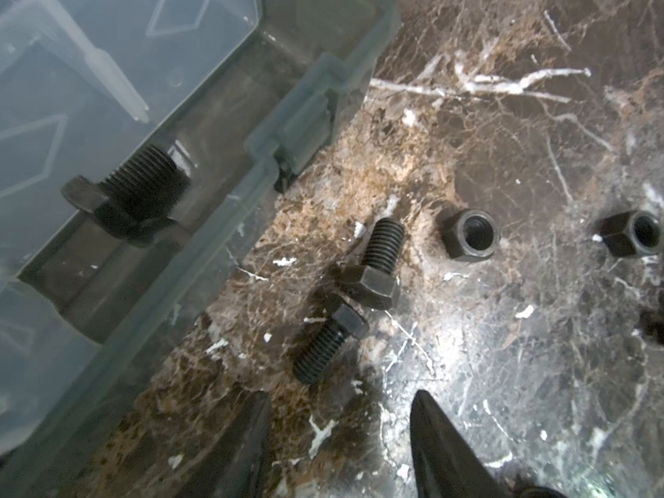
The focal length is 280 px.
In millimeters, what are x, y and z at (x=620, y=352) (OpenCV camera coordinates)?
(140, 47, 131)

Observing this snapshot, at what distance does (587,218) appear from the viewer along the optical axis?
141 mm

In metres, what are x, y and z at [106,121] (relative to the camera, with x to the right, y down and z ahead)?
(-0.079, -0.042, 0.100)

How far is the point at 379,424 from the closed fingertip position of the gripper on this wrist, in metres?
0.031

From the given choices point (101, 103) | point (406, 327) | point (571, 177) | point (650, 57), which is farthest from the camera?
point (650, 57)

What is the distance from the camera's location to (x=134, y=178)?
0.107 metres

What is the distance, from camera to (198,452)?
0.350 feet

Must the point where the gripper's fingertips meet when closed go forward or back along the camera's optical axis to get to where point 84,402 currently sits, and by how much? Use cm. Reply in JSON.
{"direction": "back", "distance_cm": 3.2}

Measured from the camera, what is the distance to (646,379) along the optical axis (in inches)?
5.11

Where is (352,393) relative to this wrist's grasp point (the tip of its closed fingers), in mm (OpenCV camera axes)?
(6, 6, 20)

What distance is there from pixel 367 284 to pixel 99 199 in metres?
0.094

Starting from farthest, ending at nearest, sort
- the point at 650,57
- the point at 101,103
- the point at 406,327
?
the point at 650,57 > the point at 406,327 > the point at 101,103

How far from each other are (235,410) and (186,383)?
21mm

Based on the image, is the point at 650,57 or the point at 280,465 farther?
the point at 650,57

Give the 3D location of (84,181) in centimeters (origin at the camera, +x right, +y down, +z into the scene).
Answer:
(-8.3, -2.1, 9.6)

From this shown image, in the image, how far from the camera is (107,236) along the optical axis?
11.5 cm

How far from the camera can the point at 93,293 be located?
0.360 feet

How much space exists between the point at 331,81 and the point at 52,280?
12.4 cm

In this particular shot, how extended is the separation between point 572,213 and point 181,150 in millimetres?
193

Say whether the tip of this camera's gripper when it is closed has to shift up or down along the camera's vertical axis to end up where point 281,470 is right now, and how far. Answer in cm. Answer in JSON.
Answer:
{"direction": "down", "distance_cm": 3.0}

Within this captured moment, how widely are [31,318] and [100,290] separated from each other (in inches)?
0.80

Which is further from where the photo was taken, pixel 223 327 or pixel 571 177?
pixel 571 177

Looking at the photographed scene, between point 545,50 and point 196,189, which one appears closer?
point 196,189

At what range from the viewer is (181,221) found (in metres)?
0.120

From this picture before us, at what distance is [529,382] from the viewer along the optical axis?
0.124m

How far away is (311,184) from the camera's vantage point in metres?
0.129

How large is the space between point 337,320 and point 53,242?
0.113 meters
